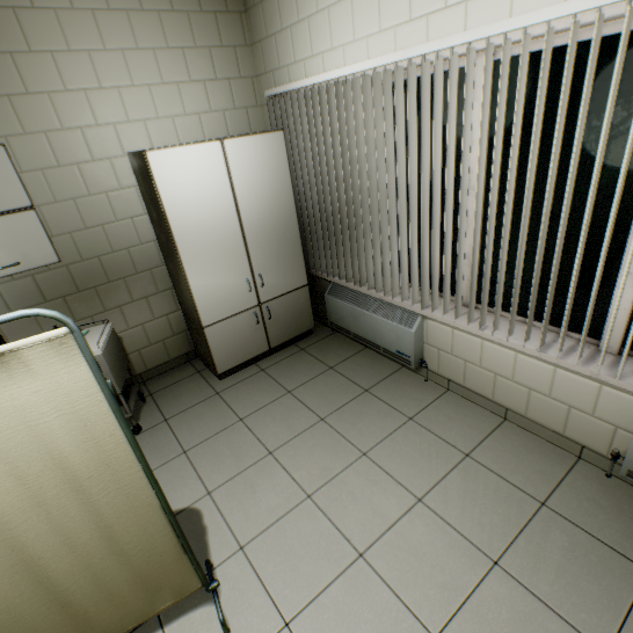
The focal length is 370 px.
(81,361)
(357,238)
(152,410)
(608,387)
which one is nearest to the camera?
(81,361)

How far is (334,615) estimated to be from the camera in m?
1.83

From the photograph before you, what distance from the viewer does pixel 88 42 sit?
9.40 feet

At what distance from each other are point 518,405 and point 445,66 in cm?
232

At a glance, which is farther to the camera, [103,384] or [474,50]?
[474,50]

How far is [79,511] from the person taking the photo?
143 centimetres

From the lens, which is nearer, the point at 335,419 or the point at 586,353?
the point at 586,353

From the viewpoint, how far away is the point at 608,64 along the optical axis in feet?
5.71

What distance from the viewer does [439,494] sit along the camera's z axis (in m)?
2.32

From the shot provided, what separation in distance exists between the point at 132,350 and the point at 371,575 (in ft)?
9.76

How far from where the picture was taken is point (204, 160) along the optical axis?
2.97 metres

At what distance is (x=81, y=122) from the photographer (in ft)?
9.78

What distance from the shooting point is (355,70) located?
2.54 meters

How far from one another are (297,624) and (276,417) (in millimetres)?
1497

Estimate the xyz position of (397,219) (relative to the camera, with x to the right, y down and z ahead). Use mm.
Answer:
(688, -819, 3150)

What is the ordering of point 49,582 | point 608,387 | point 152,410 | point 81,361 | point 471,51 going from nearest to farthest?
point 81,361
point 49,582
point 471,51
point 608,387
point 152,410

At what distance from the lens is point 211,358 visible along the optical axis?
357 centimetres

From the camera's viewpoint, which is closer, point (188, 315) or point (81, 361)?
point (81, 361)

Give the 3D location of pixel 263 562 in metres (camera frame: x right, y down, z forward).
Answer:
(-0.30, 1.40, 2.10)

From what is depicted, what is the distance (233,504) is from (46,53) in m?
3.48

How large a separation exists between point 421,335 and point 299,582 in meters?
1.98

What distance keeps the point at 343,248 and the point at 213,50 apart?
2133 millimetres

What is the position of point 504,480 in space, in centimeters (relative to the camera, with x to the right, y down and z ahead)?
(120, 104, 234)
